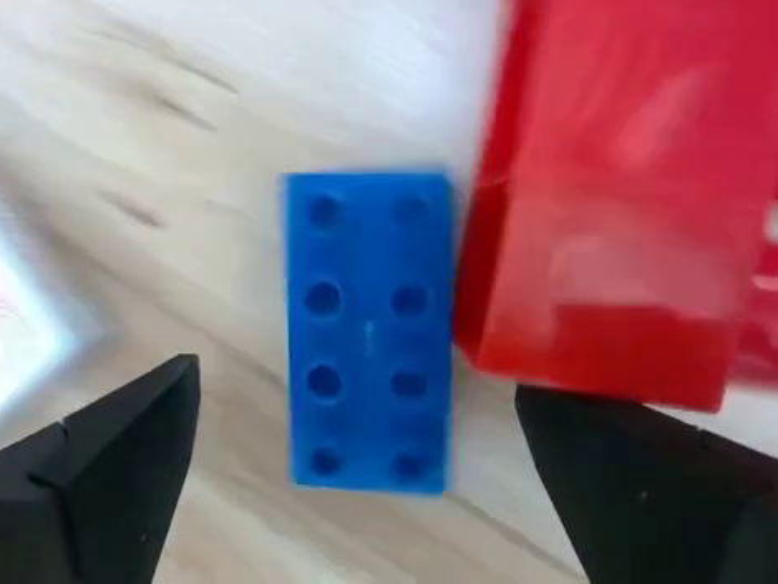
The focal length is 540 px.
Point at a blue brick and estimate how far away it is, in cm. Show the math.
Pixel: (370, 326)
Endpoints: (369, 171), (369, 490)
Span in pixels = 490 - 171 = 319 px
Actual span ≈ 6.2 cm
Distance = focal length × actual span / span in pixels = 540 × 6.2 / 319 = 10.5 cm
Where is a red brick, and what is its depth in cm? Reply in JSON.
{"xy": [642, 203], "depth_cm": 7.8}
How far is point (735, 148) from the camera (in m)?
0.075
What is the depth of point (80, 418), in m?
0.076
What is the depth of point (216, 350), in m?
0.133
